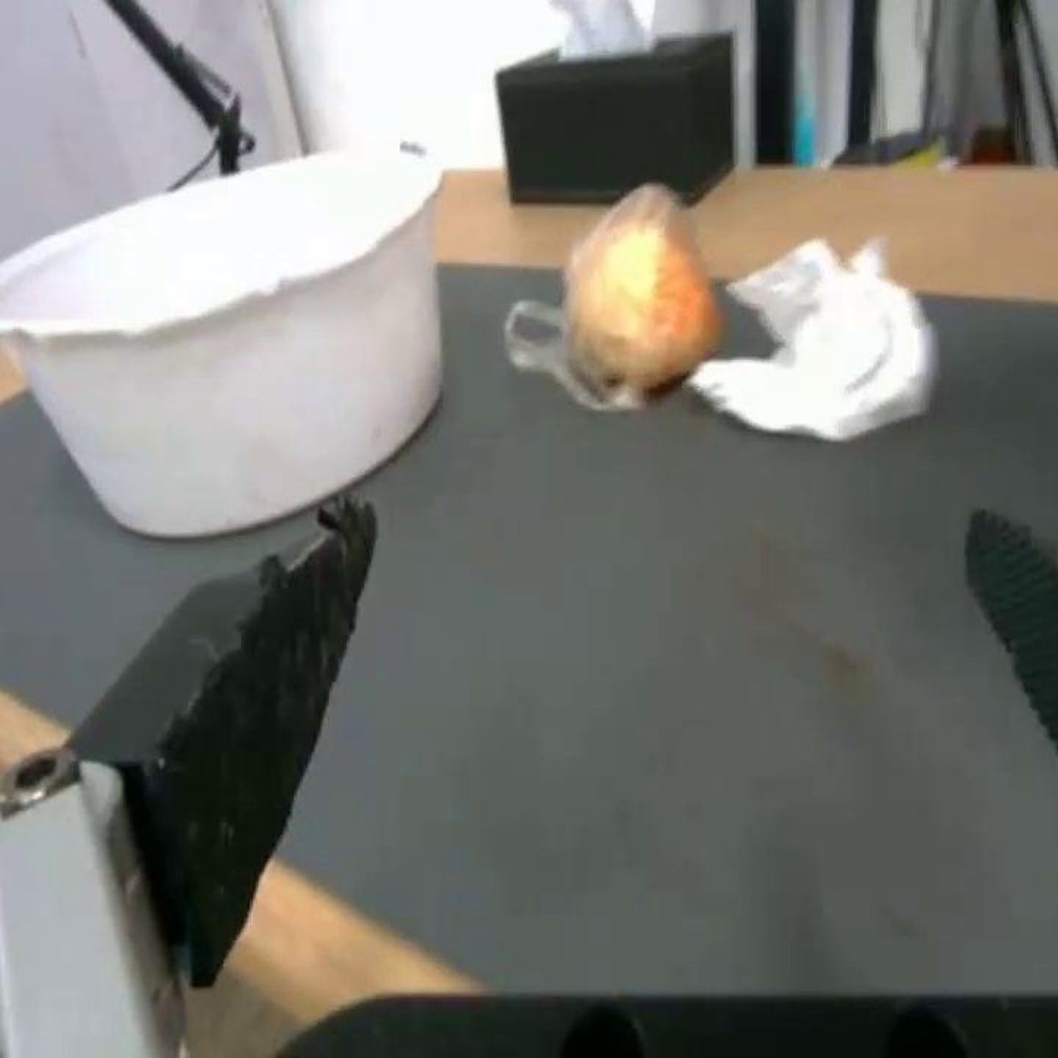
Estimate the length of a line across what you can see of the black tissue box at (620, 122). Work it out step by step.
Actual size ≈ 22.5 cm
Opposite edges: (503, 130), (732, 116)
Size in pixels = √((732 - 503)² + (130 - 116)²) = 229 px
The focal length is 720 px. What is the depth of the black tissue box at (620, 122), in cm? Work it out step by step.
Depth = focal length × actual size / size in pixels = 720 × 22.5 / 229 = 70.7 cm
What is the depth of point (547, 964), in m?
0.188
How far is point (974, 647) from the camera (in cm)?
24.4
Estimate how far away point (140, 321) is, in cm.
28.5
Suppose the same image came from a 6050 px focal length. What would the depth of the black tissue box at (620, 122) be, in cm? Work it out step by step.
Depth = focal length × actual size / size in pixels = 6050 × 22.5 / 229 = 594.4 cm
